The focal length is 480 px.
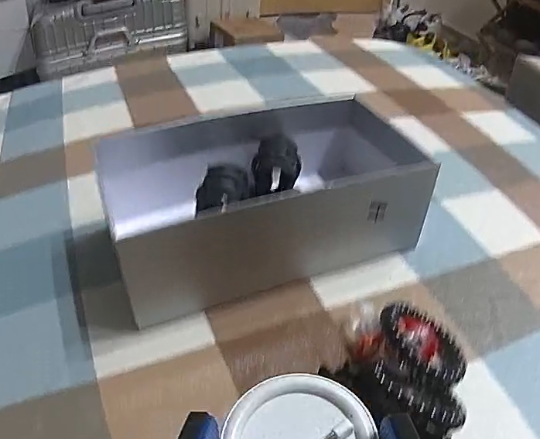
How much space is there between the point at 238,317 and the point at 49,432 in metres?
0.114

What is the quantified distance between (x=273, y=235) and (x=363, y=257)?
0.071m

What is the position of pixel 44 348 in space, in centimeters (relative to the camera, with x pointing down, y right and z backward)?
(6.4, -12.1, -22.7)

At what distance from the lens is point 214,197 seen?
25.9cm

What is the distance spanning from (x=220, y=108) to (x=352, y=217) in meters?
0.233

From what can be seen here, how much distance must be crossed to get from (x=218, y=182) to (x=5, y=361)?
15.4 cm

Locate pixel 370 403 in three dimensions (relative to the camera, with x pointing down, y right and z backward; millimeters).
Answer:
(75, 41, -182)

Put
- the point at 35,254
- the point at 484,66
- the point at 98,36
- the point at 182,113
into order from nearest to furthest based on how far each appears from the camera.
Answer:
the point at 35,254, the point at 182,113, the point at 98,36, the point at 484,66

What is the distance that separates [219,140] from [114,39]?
1221mm

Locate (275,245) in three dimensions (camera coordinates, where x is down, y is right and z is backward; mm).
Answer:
(13, 3, -238)

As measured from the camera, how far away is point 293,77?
504mm

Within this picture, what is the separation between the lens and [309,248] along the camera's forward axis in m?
0.249

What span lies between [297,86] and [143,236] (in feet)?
1.059

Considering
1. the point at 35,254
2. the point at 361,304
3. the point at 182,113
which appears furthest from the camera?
the point at 182,113

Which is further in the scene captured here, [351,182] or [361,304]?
[361,304]

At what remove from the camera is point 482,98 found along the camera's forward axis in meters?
0.508

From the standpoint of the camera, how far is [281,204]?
0.732 feet

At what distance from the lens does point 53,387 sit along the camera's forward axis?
0.209 metres

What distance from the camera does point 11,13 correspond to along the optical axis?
132.4 centimetres

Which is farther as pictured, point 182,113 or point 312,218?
point 182,113

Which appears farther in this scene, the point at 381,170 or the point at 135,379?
the point at 381,170

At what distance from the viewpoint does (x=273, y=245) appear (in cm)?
23.8

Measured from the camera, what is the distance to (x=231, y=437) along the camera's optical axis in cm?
11.3
